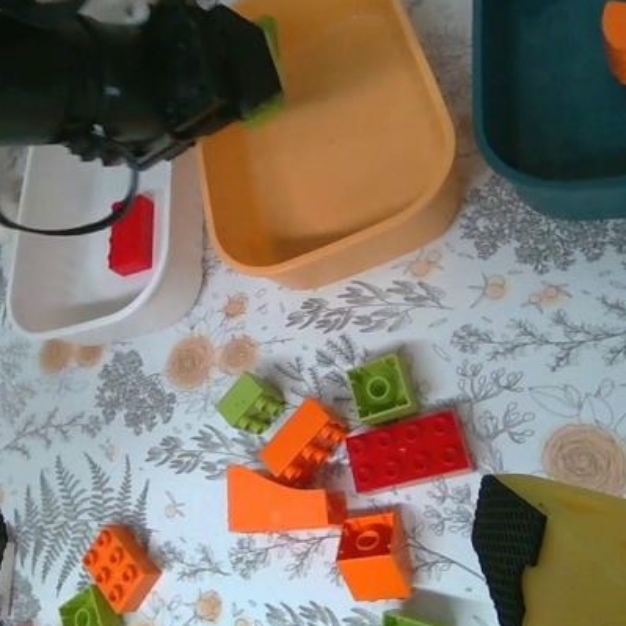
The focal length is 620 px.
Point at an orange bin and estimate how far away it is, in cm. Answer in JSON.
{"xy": [338, 187], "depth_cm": 44.2}
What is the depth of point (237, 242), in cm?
41.8
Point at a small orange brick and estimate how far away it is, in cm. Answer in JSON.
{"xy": [121, 567], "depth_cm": 40.0}
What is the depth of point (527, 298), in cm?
34.9
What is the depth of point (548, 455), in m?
0.315
